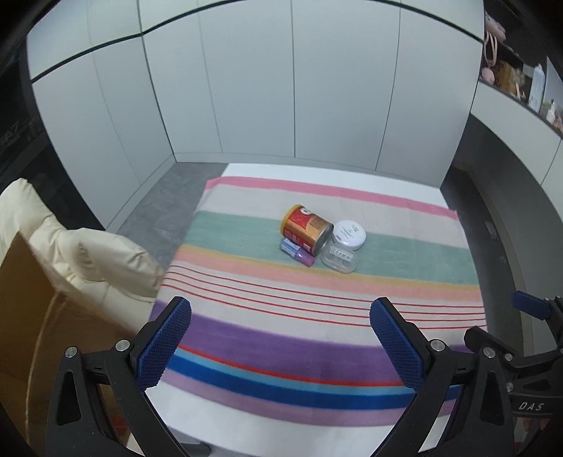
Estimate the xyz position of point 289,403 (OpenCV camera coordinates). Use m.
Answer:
(0.011, 0.196, 0.201)

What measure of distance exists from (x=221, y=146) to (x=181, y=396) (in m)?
1.326

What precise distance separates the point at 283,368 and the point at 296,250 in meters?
0.168

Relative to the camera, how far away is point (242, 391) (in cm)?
21.1

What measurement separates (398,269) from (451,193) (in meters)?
1.333

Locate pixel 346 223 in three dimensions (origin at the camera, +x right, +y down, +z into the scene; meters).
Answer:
(0.111, -0.024, 0.349)

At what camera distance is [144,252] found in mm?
301

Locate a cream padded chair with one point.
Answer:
(88,260)

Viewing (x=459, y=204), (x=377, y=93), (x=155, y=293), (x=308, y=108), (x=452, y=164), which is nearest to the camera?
(x=155, y=293)

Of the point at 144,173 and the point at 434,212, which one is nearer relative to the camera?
the point at 434,212

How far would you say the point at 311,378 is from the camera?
8.64 inches

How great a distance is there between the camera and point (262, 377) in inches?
8.76

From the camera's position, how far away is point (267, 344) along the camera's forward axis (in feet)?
0.821

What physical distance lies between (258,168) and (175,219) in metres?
0.758

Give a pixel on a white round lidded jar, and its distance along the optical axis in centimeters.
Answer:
[348,234], 33.4 centimeters

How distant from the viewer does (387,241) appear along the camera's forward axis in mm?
343

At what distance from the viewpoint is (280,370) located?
228 mm

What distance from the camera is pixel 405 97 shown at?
0.725 metres

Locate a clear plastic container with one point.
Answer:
(340, 259)

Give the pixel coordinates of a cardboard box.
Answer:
[21, 316]

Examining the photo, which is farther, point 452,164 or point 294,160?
point 452,164

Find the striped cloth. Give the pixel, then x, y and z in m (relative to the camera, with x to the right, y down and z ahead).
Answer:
(317, 338), at (0.048, 0.129, 0.253)
